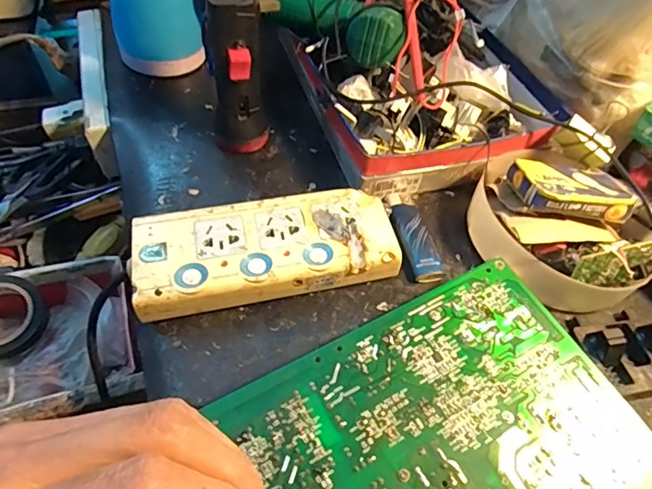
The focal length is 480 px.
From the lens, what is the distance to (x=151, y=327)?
0.319m

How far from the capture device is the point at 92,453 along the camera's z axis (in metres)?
0.150

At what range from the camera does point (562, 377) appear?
0.269m

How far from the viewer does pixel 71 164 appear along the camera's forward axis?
1.694 feet

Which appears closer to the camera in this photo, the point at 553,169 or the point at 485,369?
the point at 485,369

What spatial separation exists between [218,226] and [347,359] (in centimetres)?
12.9

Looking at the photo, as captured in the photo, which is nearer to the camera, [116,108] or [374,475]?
[374,475]

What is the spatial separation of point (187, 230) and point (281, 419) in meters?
0.144

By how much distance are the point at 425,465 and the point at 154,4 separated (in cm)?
43.0

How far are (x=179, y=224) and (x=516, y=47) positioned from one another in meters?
0.346

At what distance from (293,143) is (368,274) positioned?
6.47 inches

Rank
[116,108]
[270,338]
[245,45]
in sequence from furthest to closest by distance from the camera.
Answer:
[116,108] → [245,45] → [270,338]

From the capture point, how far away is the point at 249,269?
0.312 metres

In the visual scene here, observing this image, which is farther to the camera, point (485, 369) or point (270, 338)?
point (270, 338)

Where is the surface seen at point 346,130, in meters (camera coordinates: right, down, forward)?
(0.016, -0.089, 0.370)

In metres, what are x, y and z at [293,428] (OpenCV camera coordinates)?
(-0.016, 0.093, 0.248)

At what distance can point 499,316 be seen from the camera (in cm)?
28.8

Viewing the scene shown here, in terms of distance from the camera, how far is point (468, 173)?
0.394 meters

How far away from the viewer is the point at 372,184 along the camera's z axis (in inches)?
14.56

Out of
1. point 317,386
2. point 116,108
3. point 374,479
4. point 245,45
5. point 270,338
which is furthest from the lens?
point 116,108

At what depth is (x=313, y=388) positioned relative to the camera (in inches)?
10.24

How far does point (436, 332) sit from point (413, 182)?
14.4cm

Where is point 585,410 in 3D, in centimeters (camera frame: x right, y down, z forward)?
(14.2, 9.0, 26.0)
